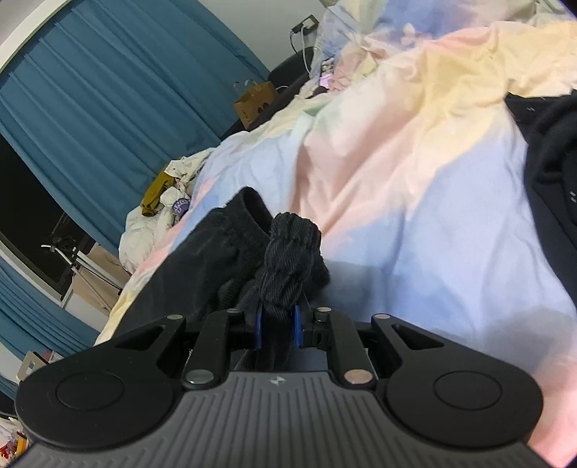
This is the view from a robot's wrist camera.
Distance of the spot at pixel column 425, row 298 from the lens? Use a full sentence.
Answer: Looking through the camera, the spot at pixel column 425, row 298 is about 0.19 m away.
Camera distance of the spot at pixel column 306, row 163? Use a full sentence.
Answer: The spot at pixel column 306, row 163 is at a depth of 0.37 m.
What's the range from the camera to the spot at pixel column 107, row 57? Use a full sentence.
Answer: Seen from the camera, the spot at pixel column 107, row 57 lies at a depth of 1.28 m.
